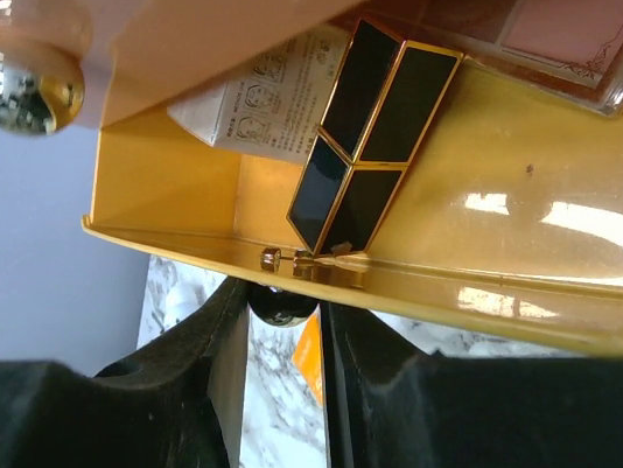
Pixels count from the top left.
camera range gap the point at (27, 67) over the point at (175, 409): 2.9 cm.
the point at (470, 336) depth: 24.2 cm.
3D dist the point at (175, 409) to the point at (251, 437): 38.0 cm.
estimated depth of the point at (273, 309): 12.8 cm.
